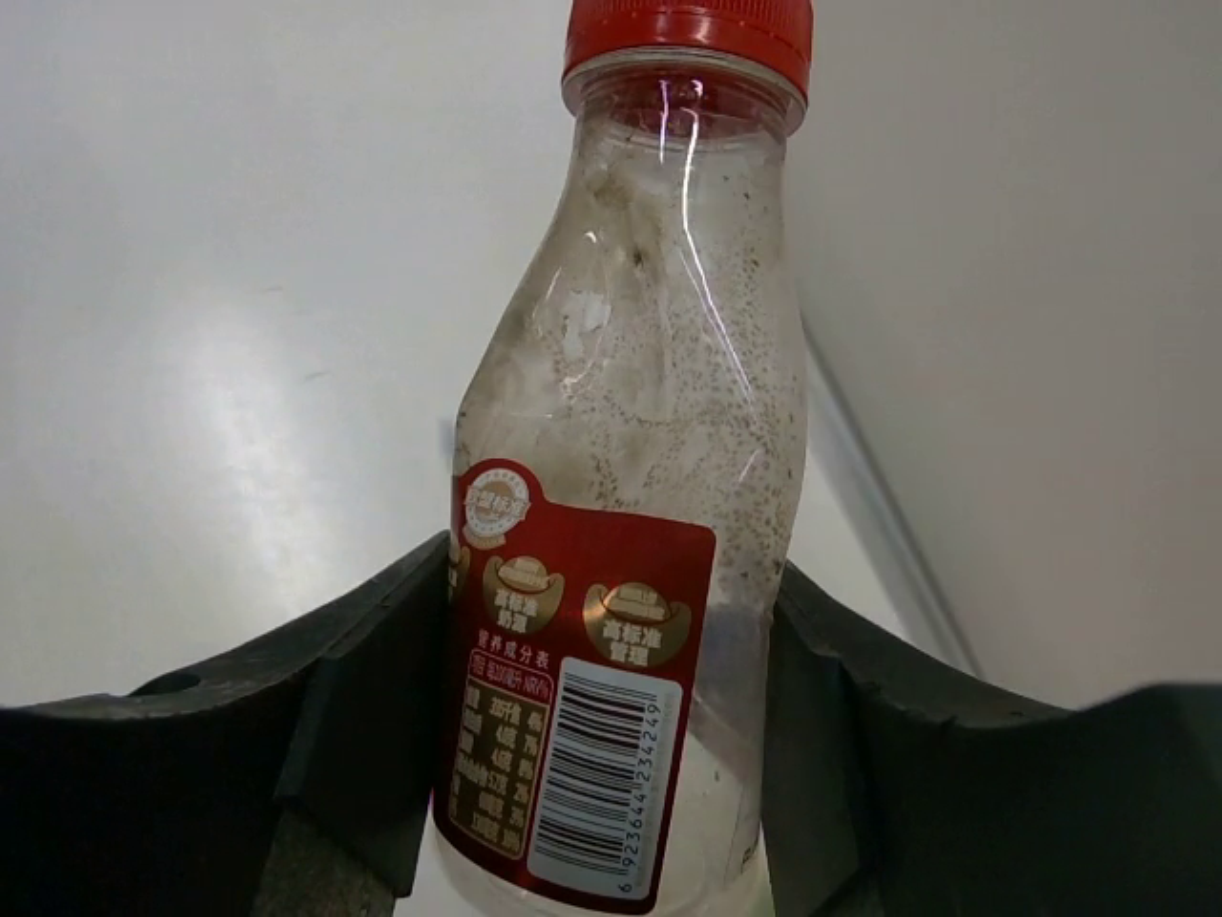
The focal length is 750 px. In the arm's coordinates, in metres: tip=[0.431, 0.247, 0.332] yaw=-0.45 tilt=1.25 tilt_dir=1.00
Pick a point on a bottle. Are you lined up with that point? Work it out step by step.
Bottle: pixel (631, 438)
Going straight down, the gripper lands at: (598, 549)
Error right in the image ≈ -0.012 m, ignoring height (the point only appears right of the landing spot because of the viewpoint)
Error up in the image ≈ 0.002 m
Image right, in the arm's axes = (cos(yaw), sin(yaw)) = (cos(-0.45), sin(-0.45)) = (0.900, -0.435)
Image up, in the arm's axes = (-sin(yaw), cos(yaw)) = (0.435, 0.900)
Move = error right * image right + error up * image up = -0.012 * (0.900, -0.435) + 0.002 * (0.435, 0.900) = (-0.010, 0.007) m
Goal = tip + move = (0.431, 0.247) + (-0.010, 0.007) = (0.421, 0.254) m
Distance to move = sqrt((-0.010)^2 + 0.007^2) = 0.012 m
Lined up (within 0.02 m)? 0.012 < 0.02, so yes
